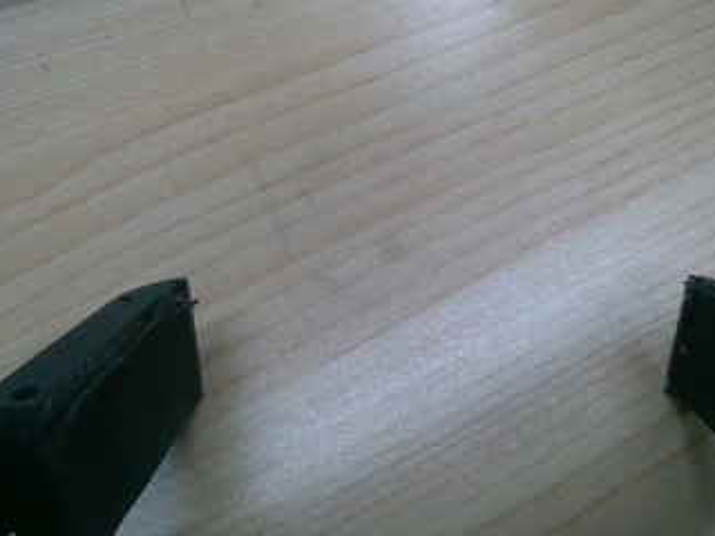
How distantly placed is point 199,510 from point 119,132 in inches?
3.76

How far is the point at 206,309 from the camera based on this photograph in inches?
4.18

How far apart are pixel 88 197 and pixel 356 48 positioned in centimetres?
8.2

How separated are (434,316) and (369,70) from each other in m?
0.07

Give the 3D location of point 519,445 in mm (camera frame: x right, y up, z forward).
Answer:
(31, -34, 90)

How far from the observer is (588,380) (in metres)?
0.09

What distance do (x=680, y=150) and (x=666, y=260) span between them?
1.31 inches

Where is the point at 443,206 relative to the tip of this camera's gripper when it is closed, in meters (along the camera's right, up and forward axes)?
(0.005, 0.022, 0.002)

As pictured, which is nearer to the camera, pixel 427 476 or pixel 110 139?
pixel 427 476

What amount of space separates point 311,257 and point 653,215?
0.08 meters

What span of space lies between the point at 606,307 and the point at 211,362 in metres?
0.08

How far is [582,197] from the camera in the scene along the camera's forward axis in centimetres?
11.3

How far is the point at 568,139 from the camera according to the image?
0.12 m

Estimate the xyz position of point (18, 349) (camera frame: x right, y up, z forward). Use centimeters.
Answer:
(-7.1, -1.7, 10.5)

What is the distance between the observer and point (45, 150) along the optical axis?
128 mm

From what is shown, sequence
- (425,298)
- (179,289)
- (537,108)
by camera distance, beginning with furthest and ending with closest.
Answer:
1. (537,108)
2. (425,298)
3. (179,289)

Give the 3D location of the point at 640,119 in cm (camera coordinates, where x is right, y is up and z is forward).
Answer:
(7.4, 3.9, 12.3)

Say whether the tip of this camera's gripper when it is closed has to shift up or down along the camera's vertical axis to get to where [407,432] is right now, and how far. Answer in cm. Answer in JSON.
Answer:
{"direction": "down", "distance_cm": 2.4}

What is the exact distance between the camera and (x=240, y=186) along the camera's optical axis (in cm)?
12.0

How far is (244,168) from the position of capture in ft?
0.40

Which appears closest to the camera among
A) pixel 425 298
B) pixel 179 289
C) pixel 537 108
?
pixel 179 289

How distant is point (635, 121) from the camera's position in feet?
0.40

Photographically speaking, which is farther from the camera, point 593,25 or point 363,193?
point 593,25

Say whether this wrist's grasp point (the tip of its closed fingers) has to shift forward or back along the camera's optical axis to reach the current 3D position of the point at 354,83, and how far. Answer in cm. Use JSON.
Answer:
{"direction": "forward", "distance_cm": 2.0}

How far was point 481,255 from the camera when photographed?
0.11 metres

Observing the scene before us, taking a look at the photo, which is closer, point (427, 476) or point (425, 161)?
point (427, 476)

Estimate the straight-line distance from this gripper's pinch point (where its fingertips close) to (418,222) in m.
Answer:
0.02
